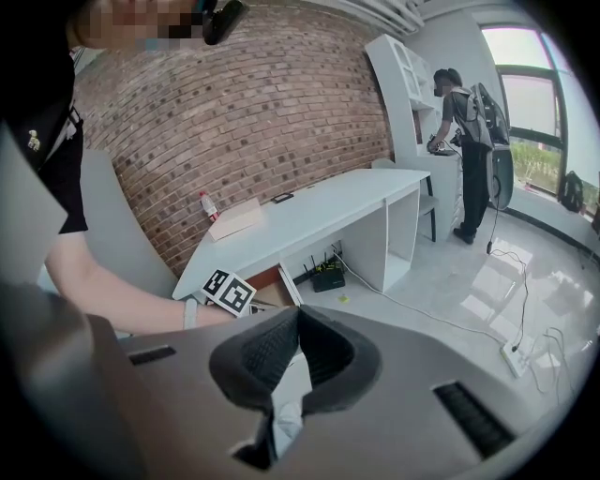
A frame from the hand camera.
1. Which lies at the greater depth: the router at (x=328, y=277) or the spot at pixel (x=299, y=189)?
the router at (x=328, y=277)
